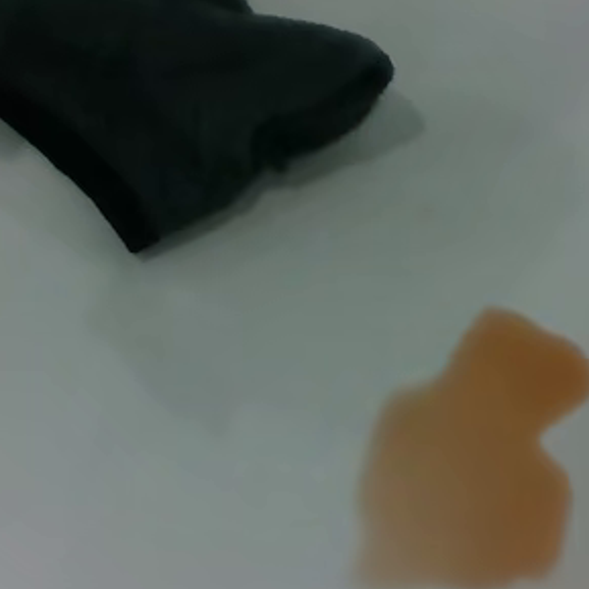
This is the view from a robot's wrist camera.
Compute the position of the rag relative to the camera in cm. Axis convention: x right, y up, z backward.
-4.8, 6.9, -32.1

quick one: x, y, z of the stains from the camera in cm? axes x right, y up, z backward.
3.6, -3.0, -28.7

